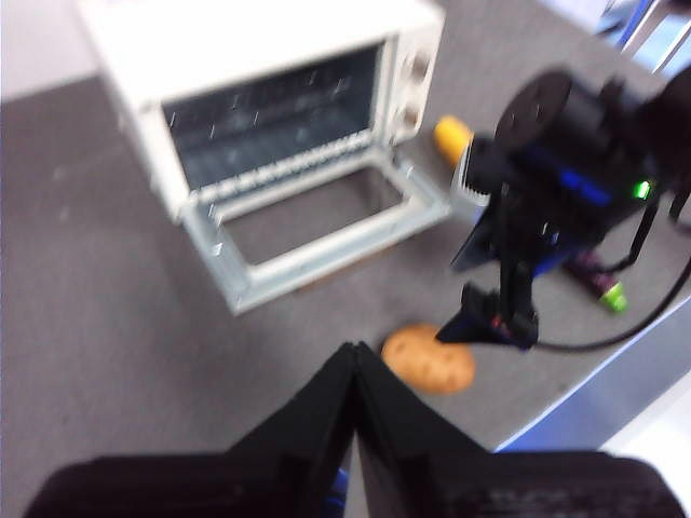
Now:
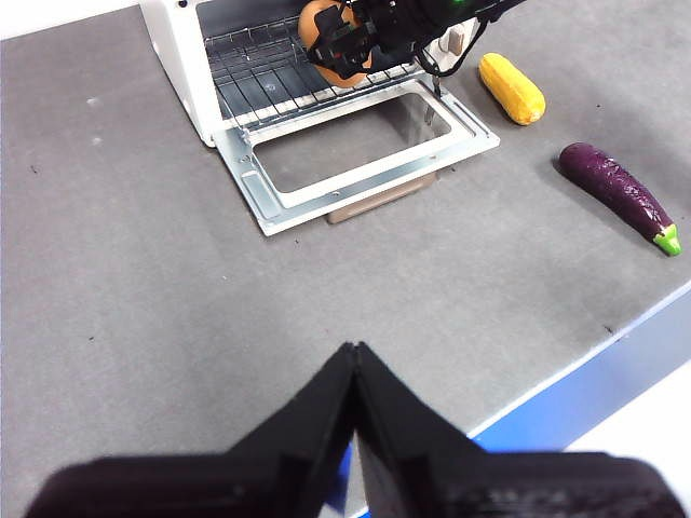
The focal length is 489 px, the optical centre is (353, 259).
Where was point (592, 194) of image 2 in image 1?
hidden
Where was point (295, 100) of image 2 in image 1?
[260, 173]
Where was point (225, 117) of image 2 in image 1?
[191, 187]
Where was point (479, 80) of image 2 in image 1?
[434, 146]
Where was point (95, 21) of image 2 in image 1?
[61, 91]
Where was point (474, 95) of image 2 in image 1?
[430, 161]
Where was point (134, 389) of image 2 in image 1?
hidden
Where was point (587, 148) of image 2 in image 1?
hidden
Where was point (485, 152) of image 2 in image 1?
[441, 219]
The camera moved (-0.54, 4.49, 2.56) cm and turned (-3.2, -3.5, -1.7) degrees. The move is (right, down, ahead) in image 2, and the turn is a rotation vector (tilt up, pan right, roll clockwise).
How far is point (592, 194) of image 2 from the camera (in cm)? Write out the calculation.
In image 1: hidden, so can't triangulate
Depth ≈ 57.6 cm
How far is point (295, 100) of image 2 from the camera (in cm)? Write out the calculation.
In image 1: (260, 173)
Lens distortion: small
Without the rotation = (260, 173) rotated by (3.2, 3.5, 1.7) degrees = (293, 143)
Parallax in y = 143 - 100 = 43 px
Pixels from centre = 143 - 259 = -116 px
Depth = (focal length · move down - pixels from centre · move ahead) / parallax = (489 · 4.49 - (-116) · 2.56) / 43 = (2195.61 - (-296.96)) / 43 = 2492.57 / 43 = 58.0 cm
